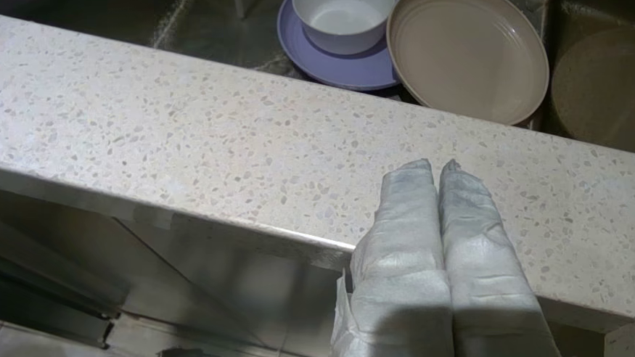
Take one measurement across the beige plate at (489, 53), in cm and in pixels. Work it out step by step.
Actual size: about 17.7 cm
Edge pixels: (387, 31), (548, 66)
Size in pixels = sqrt((548 - 387)^2 + (66 - 31)^2) = 165 px
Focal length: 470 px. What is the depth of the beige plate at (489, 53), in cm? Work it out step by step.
Depth = focal length * actual size / size in pixels = 470 * 17.7 / 165 = 50.4 cm
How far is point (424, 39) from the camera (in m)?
0.517
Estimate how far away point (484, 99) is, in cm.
50.2
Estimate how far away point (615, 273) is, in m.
0.235
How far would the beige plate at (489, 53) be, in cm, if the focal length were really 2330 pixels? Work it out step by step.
Depth = focal length * actual size / size in pixels = 2330 * 17.7 / 165 = 249.9 cm
